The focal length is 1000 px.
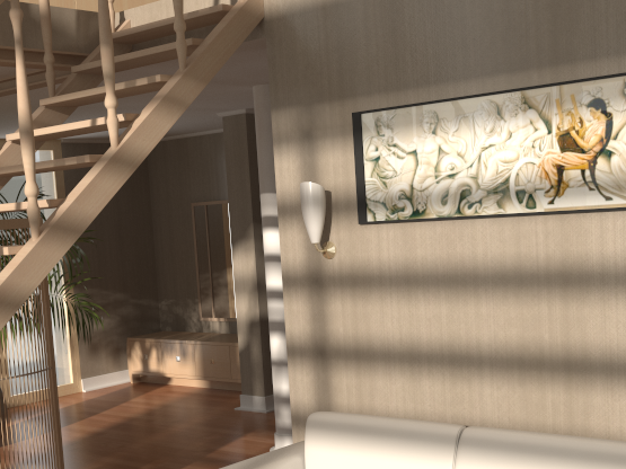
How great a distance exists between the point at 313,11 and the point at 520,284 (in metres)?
1.55

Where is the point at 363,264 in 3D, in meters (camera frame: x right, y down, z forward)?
(0.22, 0.13, 4.47)

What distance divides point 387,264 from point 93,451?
340 centimetres

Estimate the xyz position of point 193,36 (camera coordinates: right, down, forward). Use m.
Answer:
(-0.60, -0.98, 5.03)

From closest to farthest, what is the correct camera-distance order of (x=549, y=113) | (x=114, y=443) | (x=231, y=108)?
(x=549, y=113) → (x=114, y=443) → (x=231, y=108)

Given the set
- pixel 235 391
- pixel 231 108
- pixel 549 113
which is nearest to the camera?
pixel 549 113

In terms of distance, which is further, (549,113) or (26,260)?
(549,113)

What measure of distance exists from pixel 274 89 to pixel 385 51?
633 millimetres

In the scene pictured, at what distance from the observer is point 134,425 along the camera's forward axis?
7678 millimetres

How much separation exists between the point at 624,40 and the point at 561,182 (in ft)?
1.80

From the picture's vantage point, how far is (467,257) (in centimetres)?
414

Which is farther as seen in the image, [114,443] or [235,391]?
[235,391]

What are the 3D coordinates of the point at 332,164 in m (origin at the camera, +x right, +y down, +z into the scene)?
(0.08, -0.31, 4.54)

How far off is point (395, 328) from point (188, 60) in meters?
1.48

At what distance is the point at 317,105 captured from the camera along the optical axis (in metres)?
4.58

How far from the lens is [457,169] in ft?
13.6

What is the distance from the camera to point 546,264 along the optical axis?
12.9 ft

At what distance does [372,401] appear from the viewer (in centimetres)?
448

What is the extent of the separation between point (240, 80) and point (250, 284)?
7.29 feet

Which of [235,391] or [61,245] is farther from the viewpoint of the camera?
[235,391]

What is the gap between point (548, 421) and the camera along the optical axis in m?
3.96

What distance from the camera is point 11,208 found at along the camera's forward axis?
3.98 metres

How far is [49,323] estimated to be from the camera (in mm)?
5097
